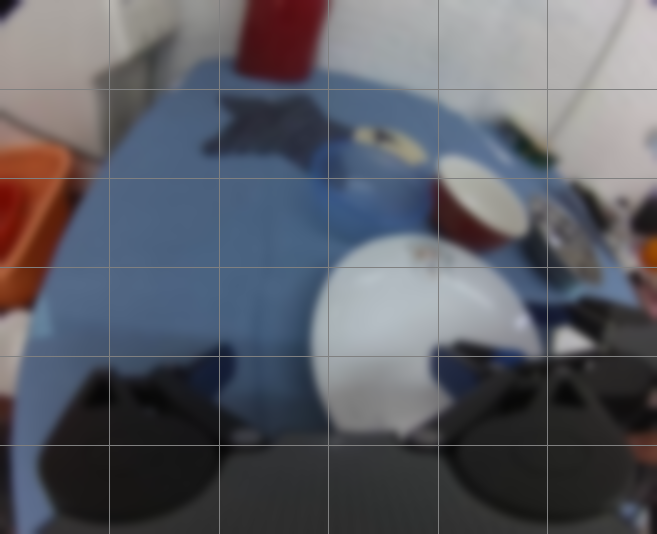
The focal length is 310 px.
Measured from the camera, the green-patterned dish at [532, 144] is 21 inches away.
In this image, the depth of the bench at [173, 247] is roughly 8 inches.
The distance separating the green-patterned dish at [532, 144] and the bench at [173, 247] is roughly 27 inches.
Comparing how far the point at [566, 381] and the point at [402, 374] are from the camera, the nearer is the point at [566, 381].
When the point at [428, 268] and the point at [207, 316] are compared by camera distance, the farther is the point at [428, 268].
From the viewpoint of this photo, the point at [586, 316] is 7 inches away.
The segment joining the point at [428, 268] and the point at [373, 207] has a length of 3 inches.
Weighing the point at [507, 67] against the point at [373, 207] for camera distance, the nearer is the point at [373, 207].
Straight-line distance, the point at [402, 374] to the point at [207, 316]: 5 inches.
